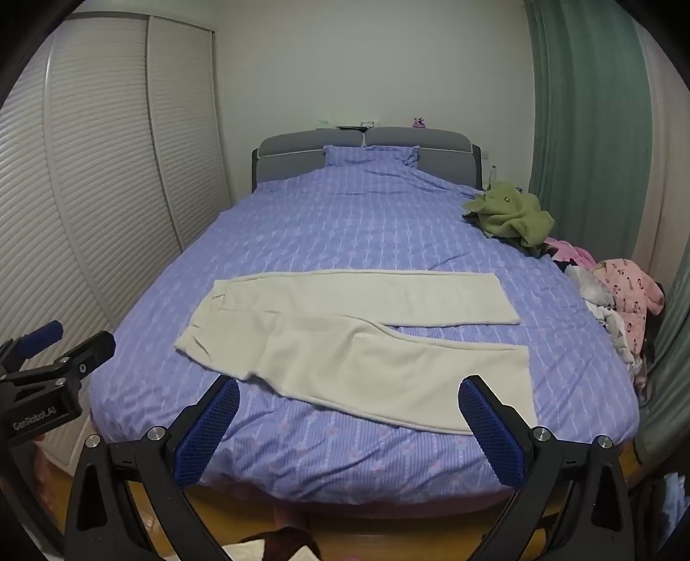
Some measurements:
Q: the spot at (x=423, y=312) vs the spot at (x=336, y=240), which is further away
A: The spot at (x=336, y=240)
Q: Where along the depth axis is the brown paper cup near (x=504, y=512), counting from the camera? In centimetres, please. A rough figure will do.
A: Not in frame
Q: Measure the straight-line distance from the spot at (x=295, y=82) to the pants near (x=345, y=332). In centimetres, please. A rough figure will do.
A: About 227 cm
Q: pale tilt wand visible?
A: No
